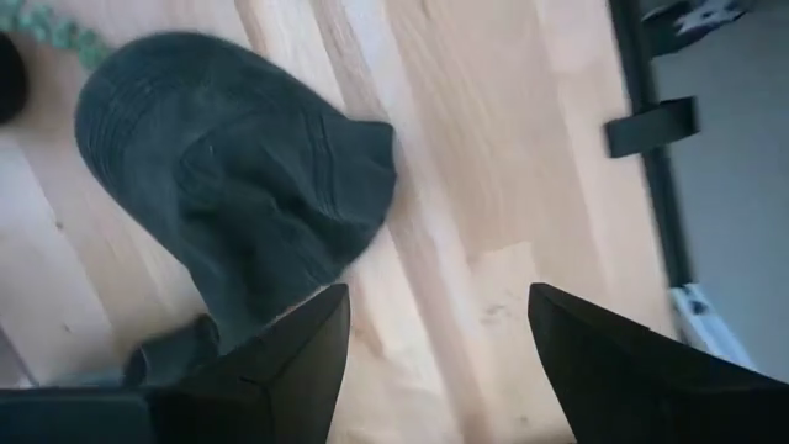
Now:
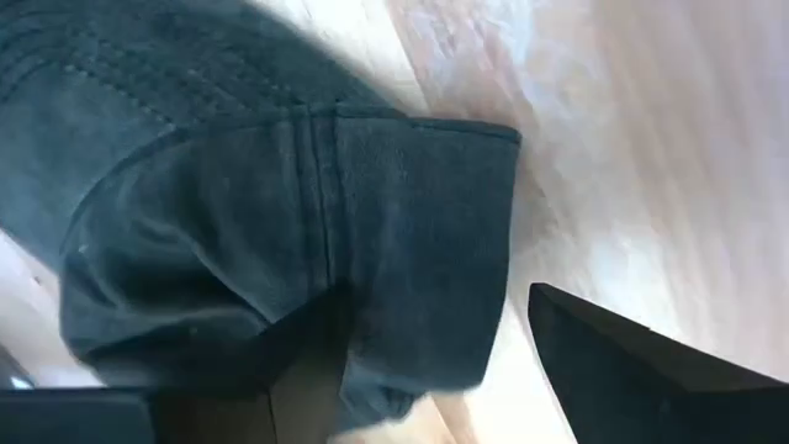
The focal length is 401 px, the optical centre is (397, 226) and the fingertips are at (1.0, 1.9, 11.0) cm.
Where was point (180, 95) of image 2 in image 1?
[253, 98]
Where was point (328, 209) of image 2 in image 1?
[324, 155]
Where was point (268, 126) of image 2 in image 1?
[293, 114]
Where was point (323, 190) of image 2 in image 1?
[321, 147]
